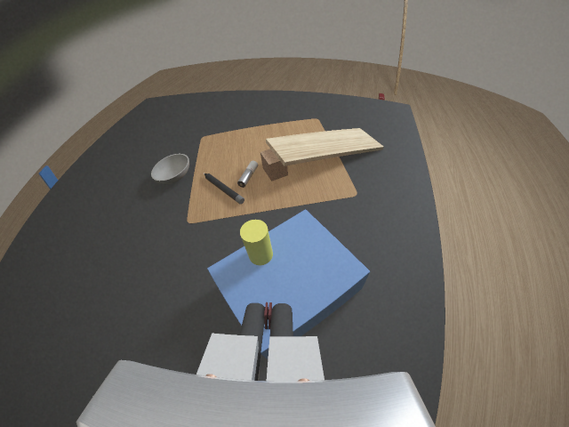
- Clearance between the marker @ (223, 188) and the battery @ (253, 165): 18 mm
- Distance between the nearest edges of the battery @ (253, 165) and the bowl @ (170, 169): 127 mm
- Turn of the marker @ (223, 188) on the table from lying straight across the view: 43°
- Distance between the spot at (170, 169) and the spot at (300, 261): 413 mm
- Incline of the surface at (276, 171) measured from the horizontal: 90°
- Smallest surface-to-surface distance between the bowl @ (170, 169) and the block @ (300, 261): 260 mm
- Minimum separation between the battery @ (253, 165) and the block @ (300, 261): 155 mm
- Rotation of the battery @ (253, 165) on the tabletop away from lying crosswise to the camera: 72°
